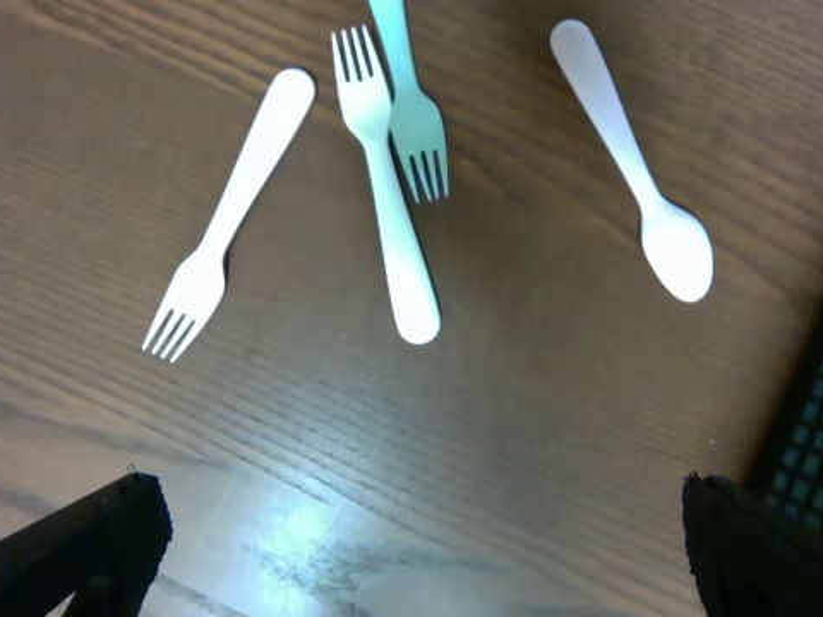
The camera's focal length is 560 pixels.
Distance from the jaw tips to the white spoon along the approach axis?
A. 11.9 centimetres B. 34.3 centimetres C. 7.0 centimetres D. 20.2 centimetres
D.
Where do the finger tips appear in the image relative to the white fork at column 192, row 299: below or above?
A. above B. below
B.
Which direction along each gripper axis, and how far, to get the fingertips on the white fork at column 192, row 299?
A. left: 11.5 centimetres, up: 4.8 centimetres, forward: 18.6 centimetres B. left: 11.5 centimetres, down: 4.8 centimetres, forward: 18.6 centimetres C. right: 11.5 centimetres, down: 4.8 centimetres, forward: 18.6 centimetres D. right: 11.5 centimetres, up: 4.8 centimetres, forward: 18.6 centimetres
B.
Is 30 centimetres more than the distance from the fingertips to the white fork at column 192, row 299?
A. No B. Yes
B.
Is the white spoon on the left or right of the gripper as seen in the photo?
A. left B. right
B.
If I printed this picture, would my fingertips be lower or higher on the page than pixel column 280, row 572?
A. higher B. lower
A.
